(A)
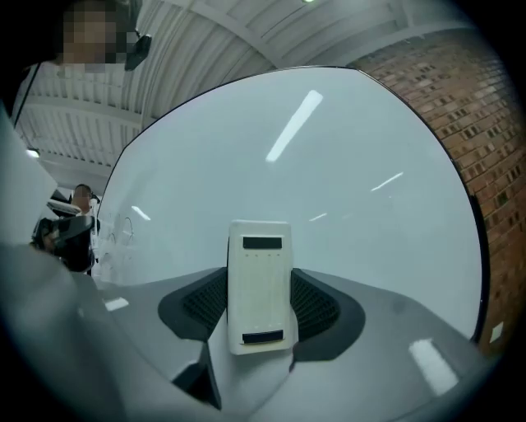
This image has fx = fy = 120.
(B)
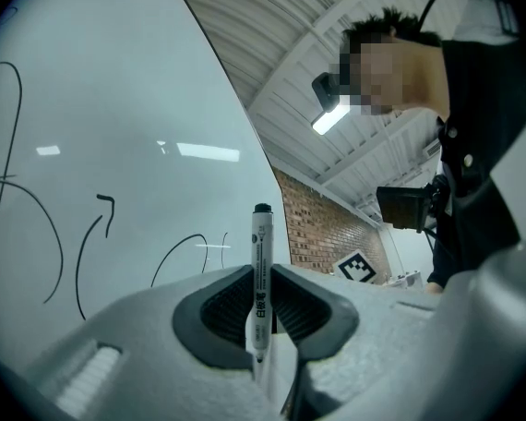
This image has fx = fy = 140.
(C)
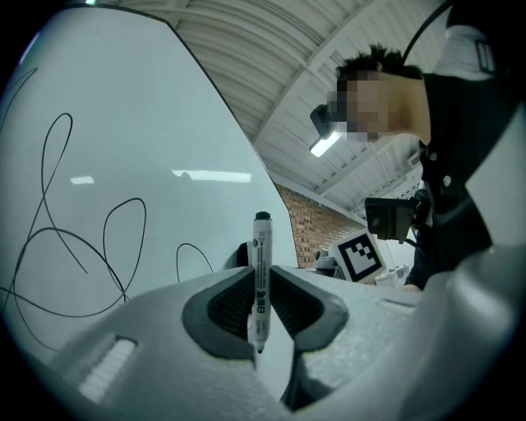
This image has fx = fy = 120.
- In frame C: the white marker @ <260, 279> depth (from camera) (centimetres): 9.6
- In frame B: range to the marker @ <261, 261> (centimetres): 10.0
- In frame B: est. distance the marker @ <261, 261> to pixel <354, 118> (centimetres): 234.0
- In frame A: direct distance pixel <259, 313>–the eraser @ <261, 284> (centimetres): 3.0
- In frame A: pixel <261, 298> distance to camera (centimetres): 9.7
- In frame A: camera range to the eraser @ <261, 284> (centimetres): 10.0
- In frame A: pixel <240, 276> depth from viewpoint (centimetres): 9.9
